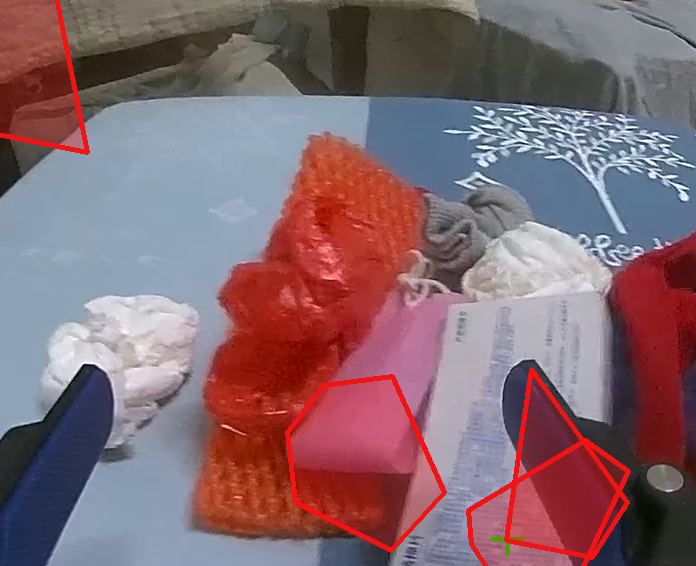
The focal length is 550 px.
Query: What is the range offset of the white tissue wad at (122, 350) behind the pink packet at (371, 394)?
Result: ~0.034 m
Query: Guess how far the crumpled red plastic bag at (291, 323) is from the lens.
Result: ~0.179 m
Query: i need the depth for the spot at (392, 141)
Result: ~0.406 m
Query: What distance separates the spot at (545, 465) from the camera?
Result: ~0.095 m
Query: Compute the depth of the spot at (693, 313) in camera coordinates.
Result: ~0.167 m
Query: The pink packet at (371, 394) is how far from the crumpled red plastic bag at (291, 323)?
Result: ~0.035 m
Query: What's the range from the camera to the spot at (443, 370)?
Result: ~0.175 m
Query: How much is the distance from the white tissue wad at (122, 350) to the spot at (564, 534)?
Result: ~0.182 m
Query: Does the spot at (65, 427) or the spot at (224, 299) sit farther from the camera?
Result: the spot at (224, 299)
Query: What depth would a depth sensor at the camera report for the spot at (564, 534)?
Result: ~0.085 m
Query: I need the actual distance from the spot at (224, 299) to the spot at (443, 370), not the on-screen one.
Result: ~0.074 m
